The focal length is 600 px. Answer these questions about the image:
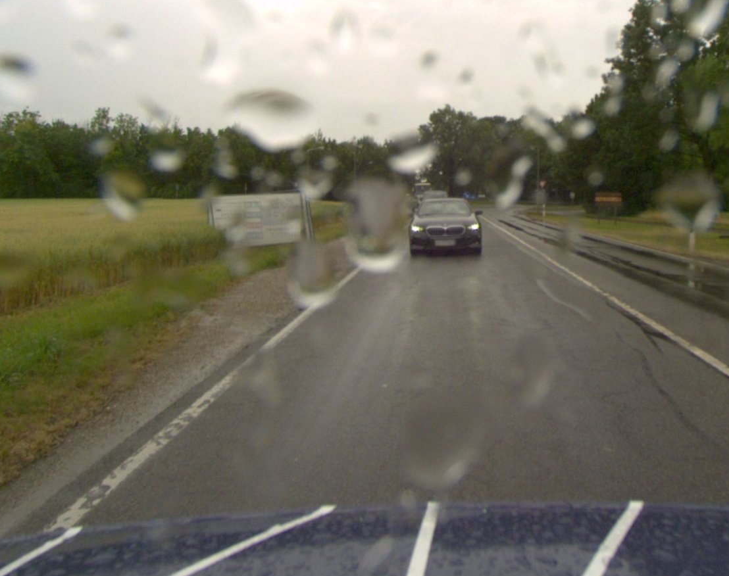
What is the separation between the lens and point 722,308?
26.7 ft

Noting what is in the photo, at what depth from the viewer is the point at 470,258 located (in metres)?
15.3

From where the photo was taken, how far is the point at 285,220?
834 inches

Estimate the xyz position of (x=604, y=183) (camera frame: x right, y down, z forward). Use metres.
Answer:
(19.51, -8.36, 45.69)

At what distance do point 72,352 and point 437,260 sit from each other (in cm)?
933

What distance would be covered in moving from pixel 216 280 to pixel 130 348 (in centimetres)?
475

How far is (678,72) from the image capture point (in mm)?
29134

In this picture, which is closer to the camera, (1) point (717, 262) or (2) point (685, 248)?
(1) point (717, 262)

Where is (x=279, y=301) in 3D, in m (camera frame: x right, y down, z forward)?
(-1.35, 0.18, 10.44)

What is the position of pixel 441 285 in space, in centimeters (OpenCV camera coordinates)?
(147, -6, 1094)

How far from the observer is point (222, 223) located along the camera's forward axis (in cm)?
1986

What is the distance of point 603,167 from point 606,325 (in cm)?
3971

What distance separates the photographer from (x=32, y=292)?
10923mm

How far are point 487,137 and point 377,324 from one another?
230 feet

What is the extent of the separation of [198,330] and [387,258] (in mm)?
8195

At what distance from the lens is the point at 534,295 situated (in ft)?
31.2

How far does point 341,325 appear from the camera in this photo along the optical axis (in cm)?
800

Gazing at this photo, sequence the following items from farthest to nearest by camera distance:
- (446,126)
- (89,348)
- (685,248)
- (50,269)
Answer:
(446,126) → (685,248) → (50,269) → (89,348)

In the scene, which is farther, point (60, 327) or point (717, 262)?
point (717, 262)

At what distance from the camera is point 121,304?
975 cm

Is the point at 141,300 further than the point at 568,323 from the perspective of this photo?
Yes

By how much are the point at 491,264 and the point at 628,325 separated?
669 centimetres

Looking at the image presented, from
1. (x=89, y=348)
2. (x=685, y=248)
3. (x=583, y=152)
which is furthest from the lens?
(x=583, y=152)
